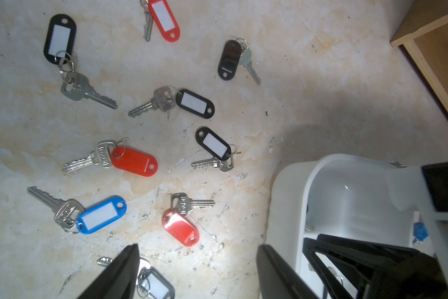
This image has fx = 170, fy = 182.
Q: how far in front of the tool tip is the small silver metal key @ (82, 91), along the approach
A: 12.3 cm
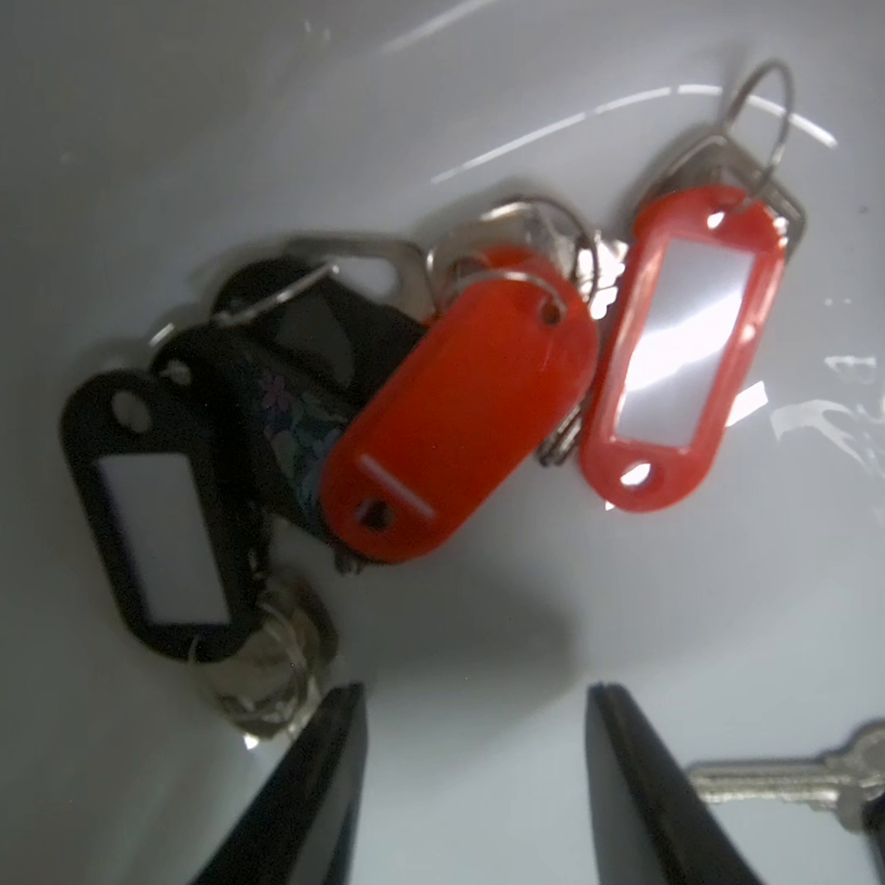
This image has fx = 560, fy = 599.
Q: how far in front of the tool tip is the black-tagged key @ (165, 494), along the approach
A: 1.4 cm
